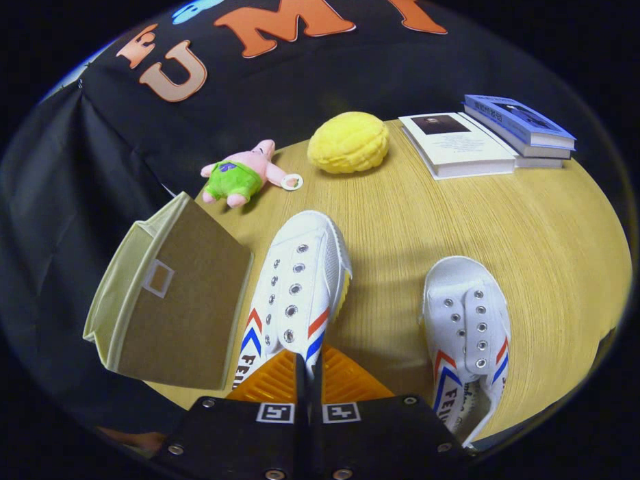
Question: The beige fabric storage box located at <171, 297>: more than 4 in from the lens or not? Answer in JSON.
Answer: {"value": true}

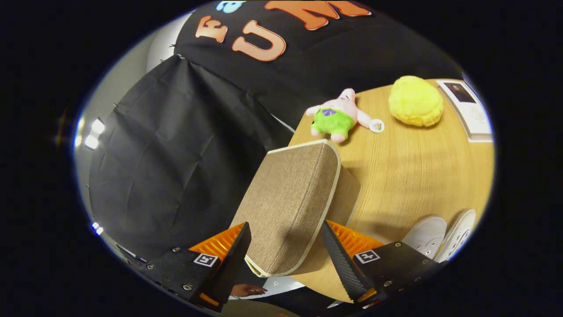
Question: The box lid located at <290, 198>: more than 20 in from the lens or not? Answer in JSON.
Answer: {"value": false}

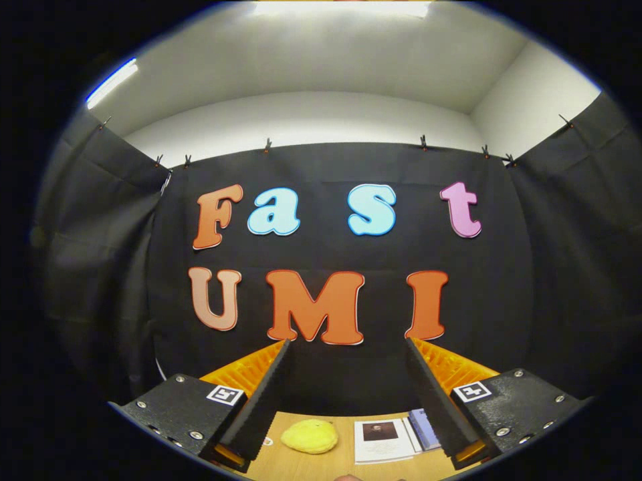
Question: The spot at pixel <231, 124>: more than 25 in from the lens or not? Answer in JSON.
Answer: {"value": true}

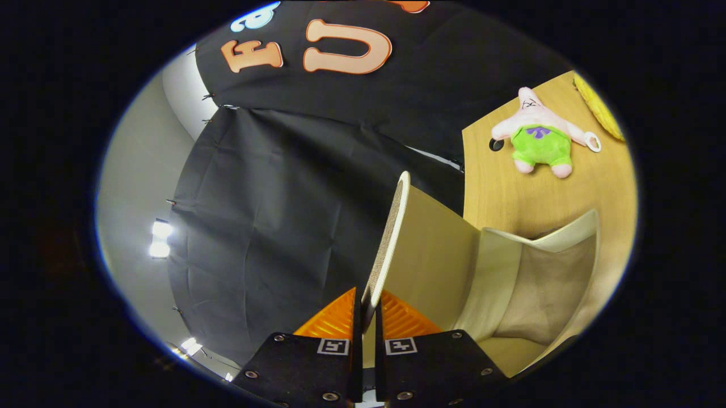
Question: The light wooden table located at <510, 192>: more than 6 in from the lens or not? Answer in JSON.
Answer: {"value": true}

